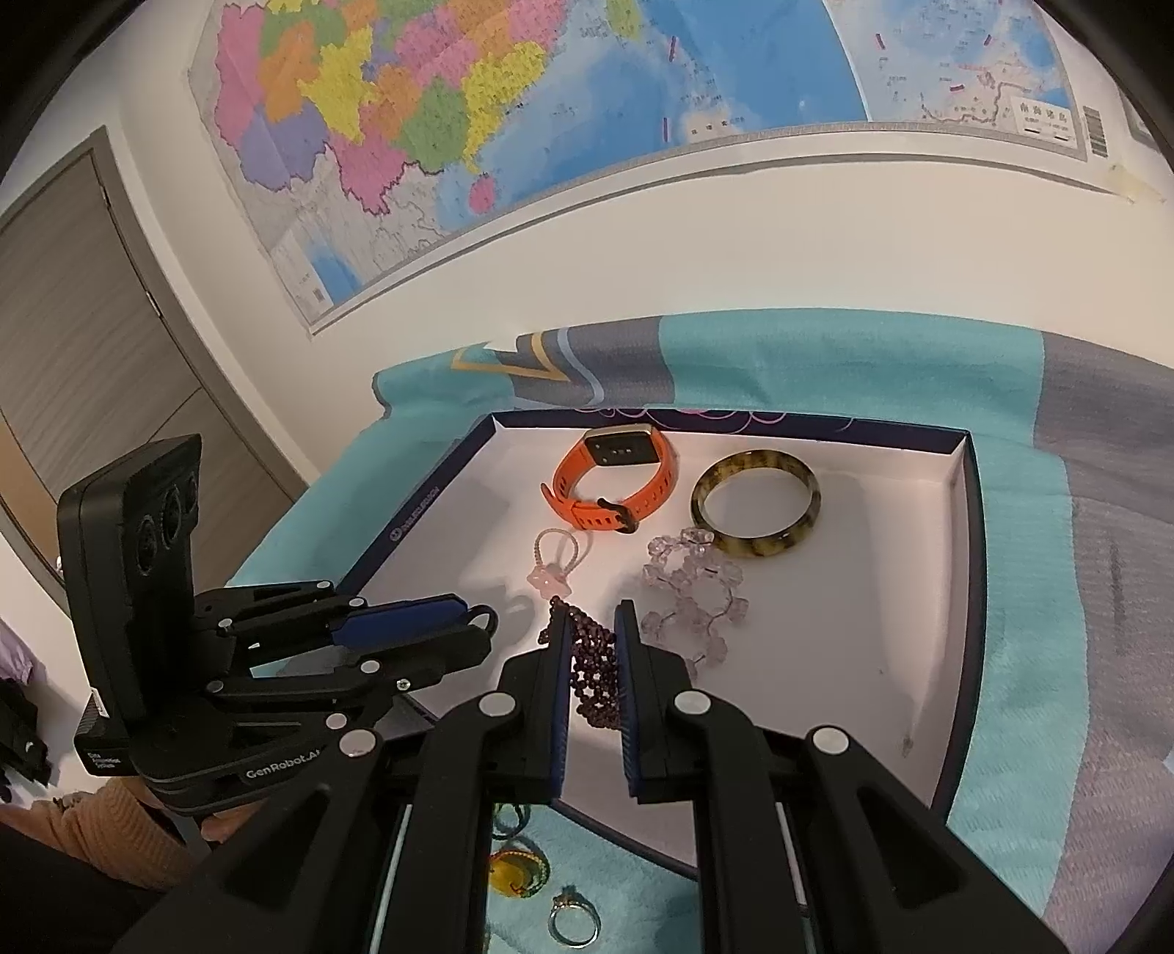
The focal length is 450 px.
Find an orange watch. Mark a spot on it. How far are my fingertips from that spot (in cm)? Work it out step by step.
Where the fingertips would meet: pixel (593, 631), depth ≈ 12.9 cm
Orange watch: pixel (621, 445), depth ≈ 24.9 cm
Forward = object depth - fingertip depth = 24.9 - 12.9 = 12.0 cm
Right of the fingertips ≈ 1.7 cm
Down from the fingertips ≈ -7.1 cm
Straight-line distance = sqrt(forward^2 + right^2 + down^2) = sqrt(12.0^2 + 1.7^2 + (-7.1)^2) = 14.0 cm
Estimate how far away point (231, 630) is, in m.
0.137
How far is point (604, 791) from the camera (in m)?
0.138
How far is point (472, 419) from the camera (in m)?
0.412
